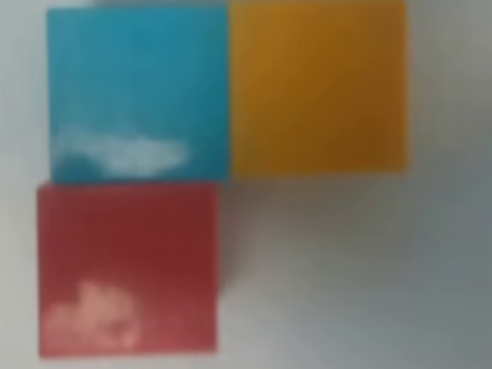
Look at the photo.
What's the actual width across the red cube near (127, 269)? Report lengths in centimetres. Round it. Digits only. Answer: 4
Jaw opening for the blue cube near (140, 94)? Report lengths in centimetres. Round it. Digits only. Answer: 4
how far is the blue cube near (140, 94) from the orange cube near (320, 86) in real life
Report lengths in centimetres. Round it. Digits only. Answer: 4
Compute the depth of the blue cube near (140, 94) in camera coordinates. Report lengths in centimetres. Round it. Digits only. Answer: 18
